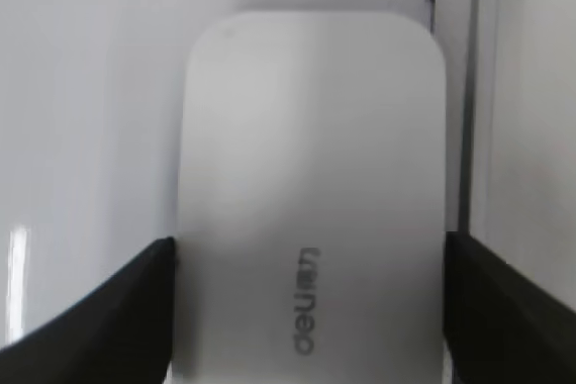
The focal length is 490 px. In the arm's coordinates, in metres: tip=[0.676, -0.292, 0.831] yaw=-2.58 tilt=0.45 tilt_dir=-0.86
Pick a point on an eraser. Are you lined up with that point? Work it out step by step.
Eraser: at (313, 173)
Spot straight below the gripper: (309, 268)
Error right in the picture ≈ 0.002 m
Error up in the picture ≈ 0.024 m
Picture right, in the arm's axes = (cos(yaw), sin(yaw)) = (cos(-2.58), sin(-2.58)) = (-0.846, -0.533)
Picture up, in the arm's axes = (-sin(yaw), cos(yaw)) = (0.533, -0.846)
Move = error right × picture right + error up × picture up = 0.002 × (-0.846, -0.533) + 0.024 × (0.533, -0.846) = (0.011, -0.021) m
Goal = tip + move = (0.676, -0.292) + (0.011, -0.021) = (0.687, -0.313) m
Distance to move = √(0.011² + (-0.021)²) = 0.024 m
Lined up (within 0.02 m)? 0.024 ≥ 0.02, so no
